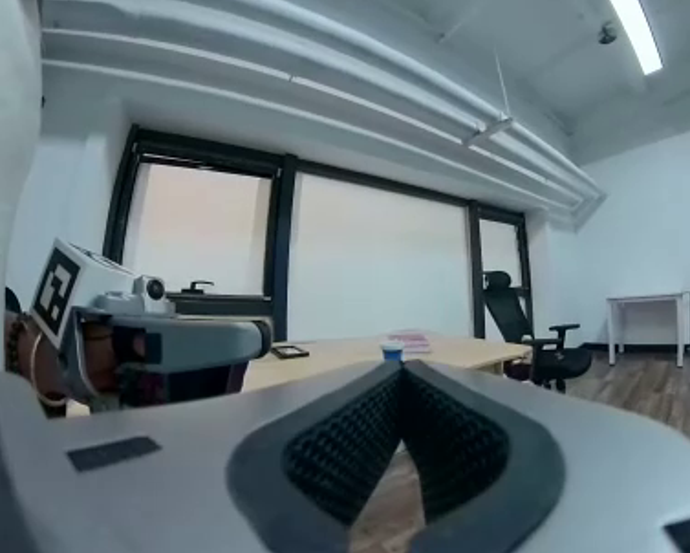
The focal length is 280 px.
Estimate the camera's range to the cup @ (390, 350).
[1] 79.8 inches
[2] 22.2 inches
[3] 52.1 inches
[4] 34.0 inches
4
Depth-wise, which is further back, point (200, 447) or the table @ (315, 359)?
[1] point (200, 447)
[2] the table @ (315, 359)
2
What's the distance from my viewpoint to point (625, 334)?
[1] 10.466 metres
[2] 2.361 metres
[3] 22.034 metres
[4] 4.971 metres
2
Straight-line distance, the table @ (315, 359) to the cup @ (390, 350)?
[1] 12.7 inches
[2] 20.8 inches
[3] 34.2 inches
1
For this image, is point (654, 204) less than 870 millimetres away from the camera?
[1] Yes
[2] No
2
